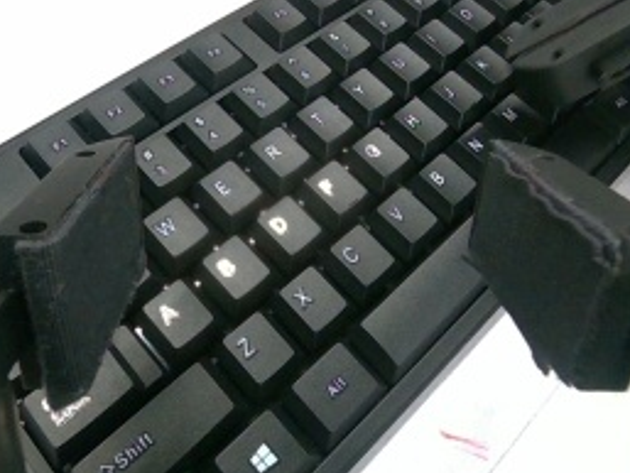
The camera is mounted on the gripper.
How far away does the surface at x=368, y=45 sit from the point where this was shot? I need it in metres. About 0.180 m
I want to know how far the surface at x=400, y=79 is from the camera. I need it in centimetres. About 17.6 cm
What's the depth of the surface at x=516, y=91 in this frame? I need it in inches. About 7.2 in
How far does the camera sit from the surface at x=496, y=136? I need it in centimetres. About 17.2 cm
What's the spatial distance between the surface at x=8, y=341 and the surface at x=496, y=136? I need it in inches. About 5.9 in
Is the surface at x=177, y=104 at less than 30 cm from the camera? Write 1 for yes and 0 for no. 1
